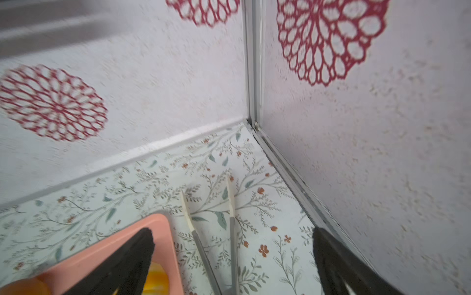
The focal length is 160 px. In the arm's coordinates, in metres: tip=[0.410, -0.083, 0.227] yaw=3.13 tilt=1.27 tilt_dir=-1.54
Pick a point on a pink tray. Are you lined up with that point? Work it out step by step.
Pink tray: at (64, 274)
Where the gripper would land, going straight down: (250, 290)
Gap right in the image ≈ -0.320 m
Gap up in the image ≈ 0.025 m
Image right, in the arm's axes = (cos(yaw), sin(yaw)) = (cos(3.13), sin(3.13)) = (-1.000, 0.012)
Image up, in the arm's axes = (-sin(yaw), cos(yaw)) = (-0.012, -1.000)
Move = gap right · image right + gap up · image up = -0.320 · (-1.000, 0.012) + 0.025 · (-0.012, -1.000) = (0.320, -0.029) m
Goal = tip + move = (0.410, -0.083) + (0.320, -0.029) = (0.730, -0.112) m
Length of the move = √(0.320² + (-0.029)²) = 0.321 m
Lined up (within 0.02 m)? 0.321 ≥ 0.02, so no
